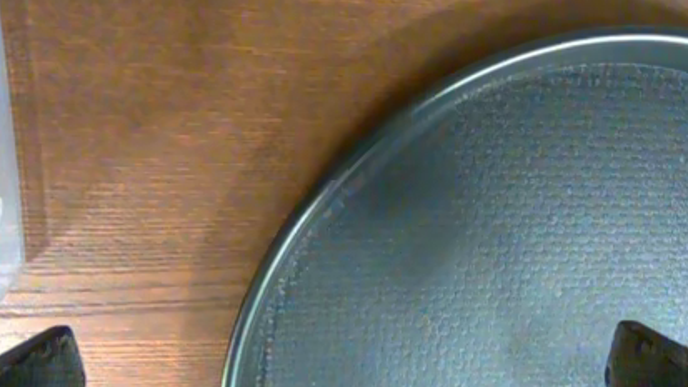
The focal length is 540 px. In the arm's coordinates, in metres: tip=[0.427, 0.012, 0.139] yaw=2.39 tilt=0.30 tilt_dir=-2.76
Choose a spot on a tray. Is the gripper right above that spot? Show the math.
Tray: pixel (548, 244)
Going straight down, the gripper lands at: (302, 176)
Offset right in the picture ≈ 0.120 m
Offset up in the picture ≈ -0.037 m
Picture right, in the arm's axes = (cos(yaw), sin(yaw)) = (cos(2.39), sin(2.39)) = (-0.731, 0.683)
Picture up, in the arm's axes = (-sin(yaw), cos(yaw)) = (-0.683, -0.731)
Move = offset right × picture right + offset up × picture up = 0.120 × (-0.731, 0.683) + (-0.037) × (-0.683, -0.731) = (-0.062, 0.109) m
Target = tip + move = (0.427, 0.012) + (-0.062, 0.109) = (0.365, 0.121) m
Length of the move = √((-0.062)² + 0.109²) = 0.125 m
Lined up (within 0.02 m)? 0.125 ≥ 0.02, so no
